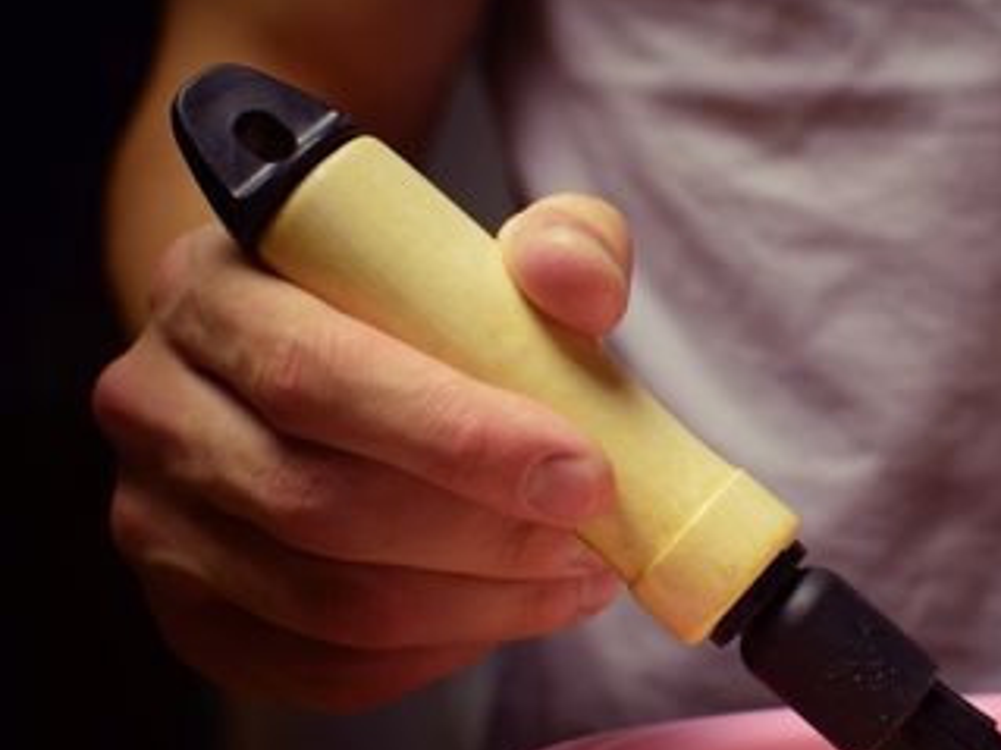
camera depth of the light wooden grip - 44.2 centimeters
distance from camera to the whisk - 44.0 centimeters
more distant: the point at (x=691, y=205) or the black metal ferrule at (x=839, y=663) - the point at (x=691, y=205)
Euclidean the black handle tip at (x=252, y=142)–the black metal ferrule at (x=839, y=663) - 12.7 centimeters
the black handle tip distance to camera - 43.5 centimeters
the point at (x=183, y=208) range from camera - 61.5 centimeters
lens-to-point at (x=412, y=428) distance - 43.8 centimeters
